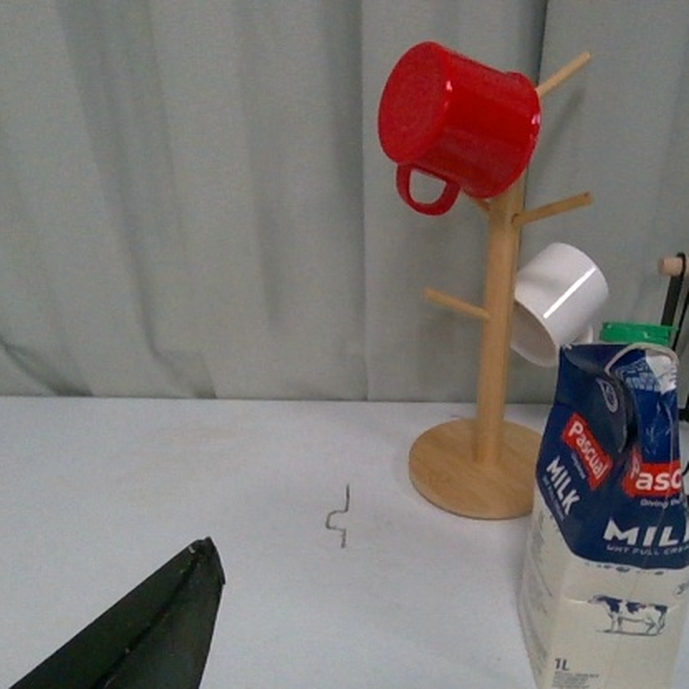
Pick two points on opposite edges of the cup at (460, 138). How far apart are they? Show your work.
Actual size ≈ 9.0 cm
Endpoints: (380, 109), (527, 163)
Size in pixels = √((527 − 380)² + (163 − 109)²) = 157 px
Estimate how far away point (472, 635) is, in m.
0.41
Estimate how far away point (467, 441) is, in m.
0.55
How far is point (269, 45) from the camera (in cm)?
44.2
